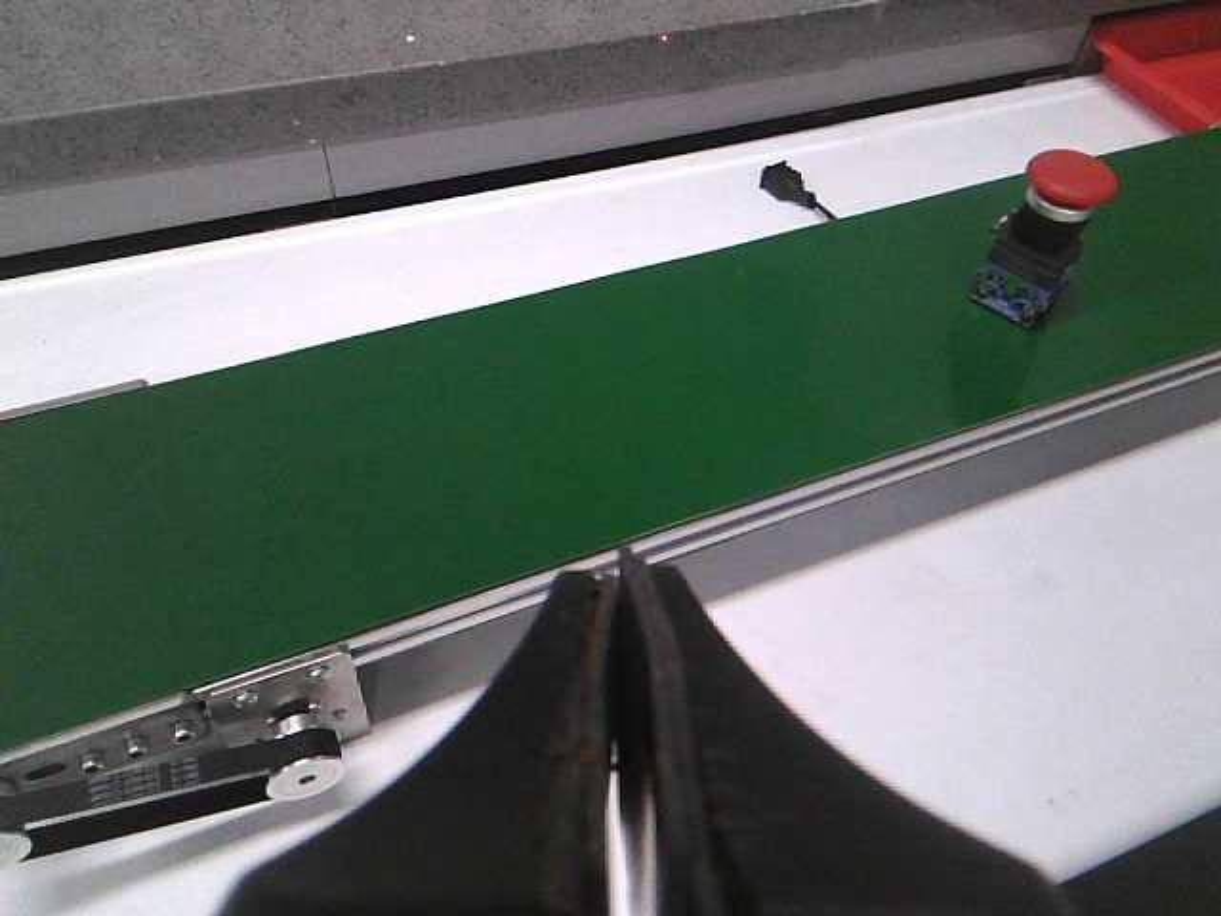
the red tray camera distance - 76.6 centimeters.
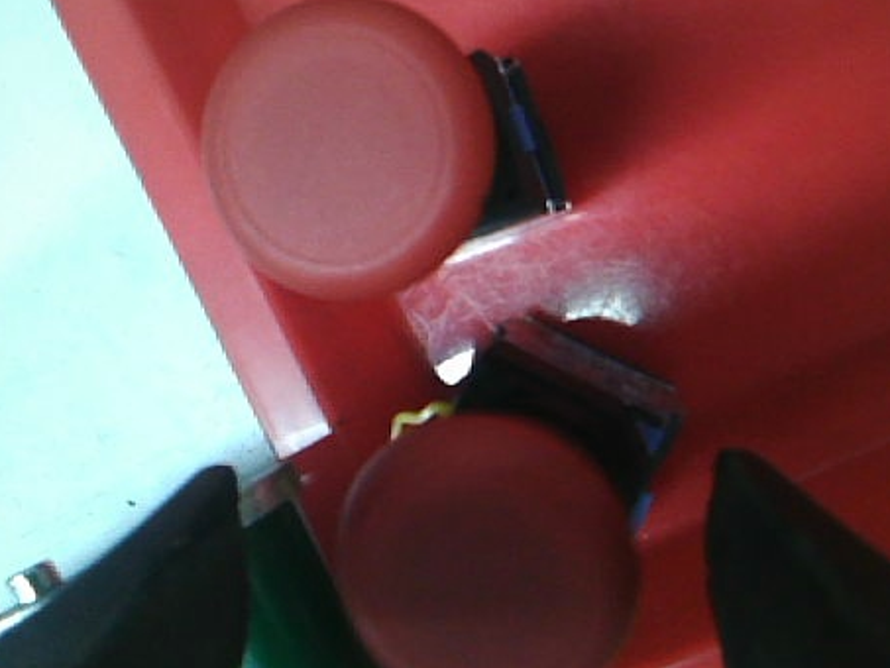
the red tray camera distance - 18.1 centimeters.
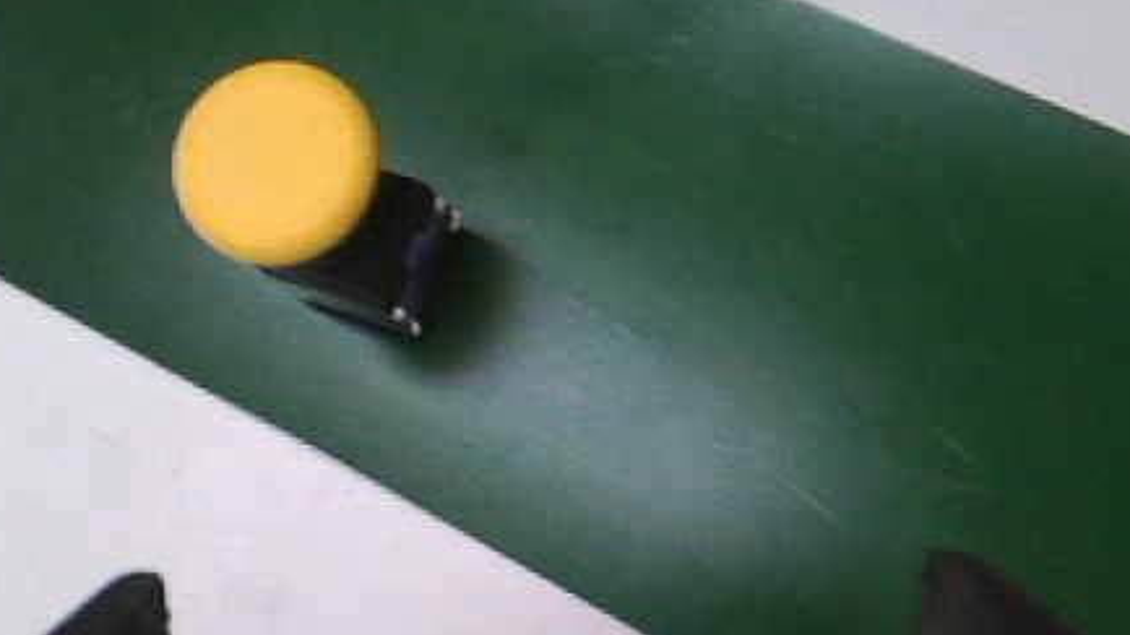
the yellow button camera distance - 21.8 centimeters.
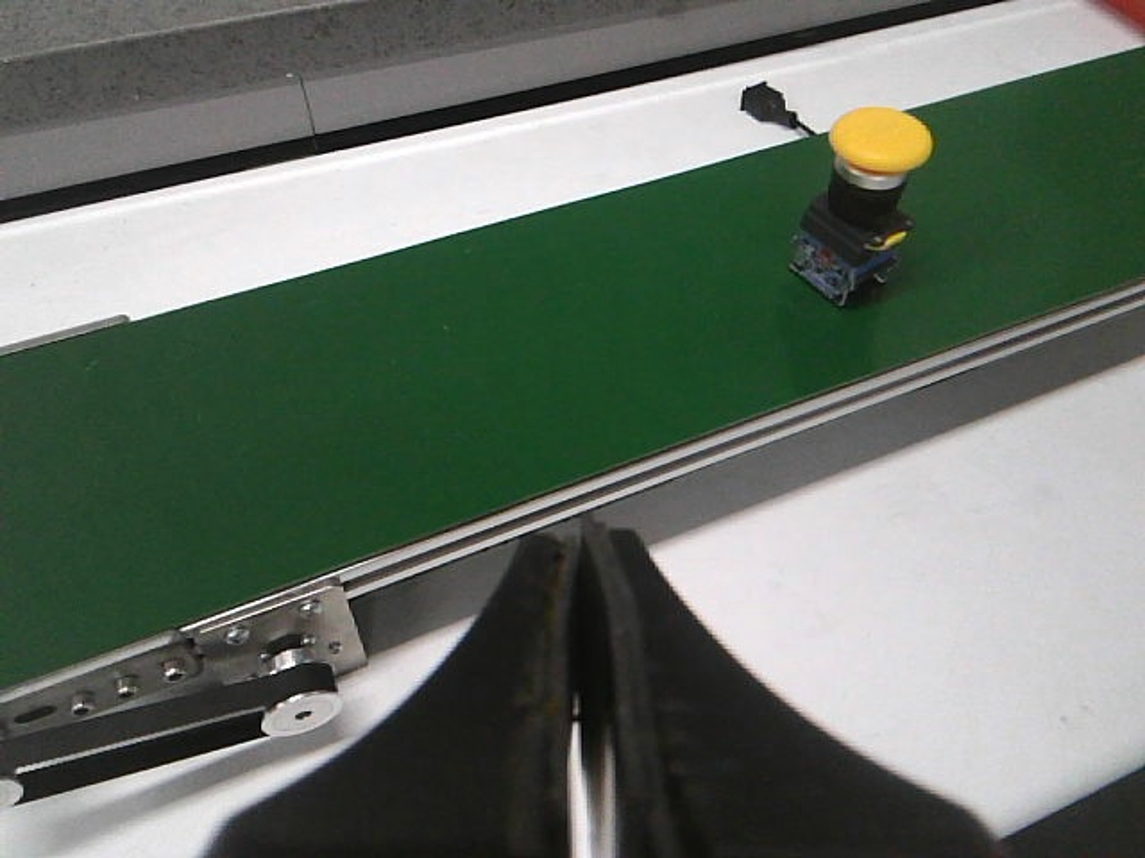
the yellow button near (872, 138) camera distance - 32.2 centimeters.
